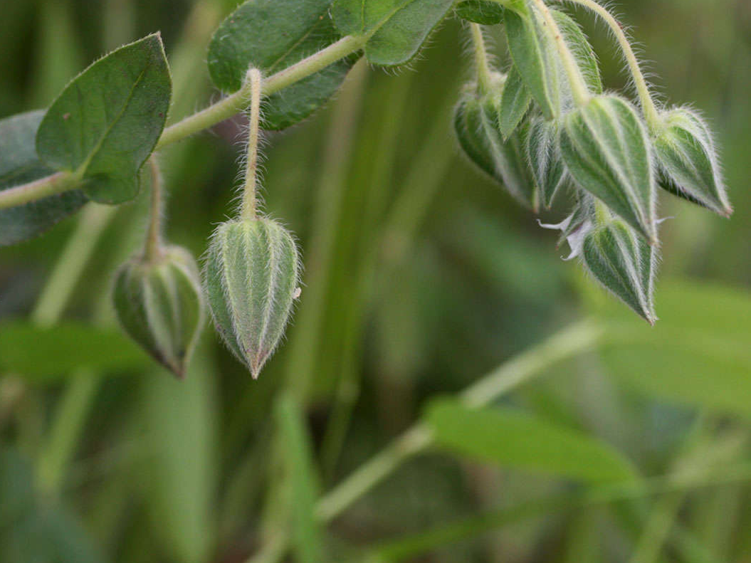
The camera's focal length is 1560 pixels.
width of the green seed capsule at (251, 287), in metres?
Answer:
0.008
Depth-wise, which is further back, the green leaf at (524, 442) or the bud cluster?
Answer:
green leaf
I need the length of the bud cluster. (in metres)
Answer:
0.030
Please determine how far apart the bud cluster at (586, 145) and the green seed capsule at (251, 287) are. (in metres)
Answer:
0.032
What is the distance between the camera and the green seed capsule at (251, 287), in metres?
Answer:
0.140
